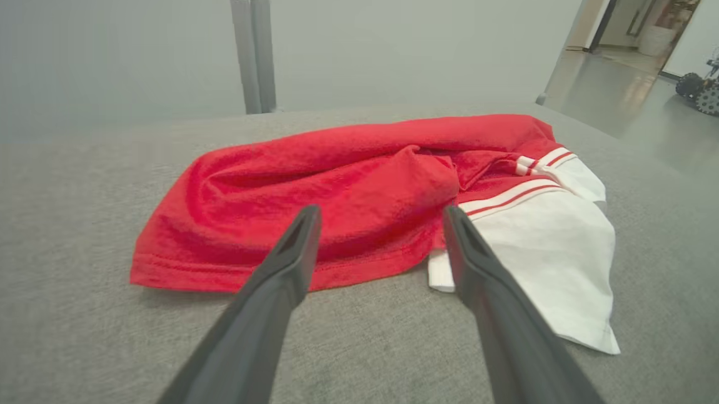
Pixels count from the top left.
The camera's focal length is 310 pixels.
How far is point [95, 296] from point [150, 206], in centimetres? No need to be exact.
about 7 cm
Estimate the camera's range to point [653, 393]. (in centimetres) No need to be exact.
about 16 cm
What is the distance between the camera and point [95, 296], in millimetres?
about 164 mm
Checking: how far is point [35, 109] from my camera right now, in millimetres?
about 492 mm
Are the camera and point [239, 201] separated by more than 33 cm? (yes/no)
no
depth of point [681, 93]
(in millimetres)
about 2338 mm
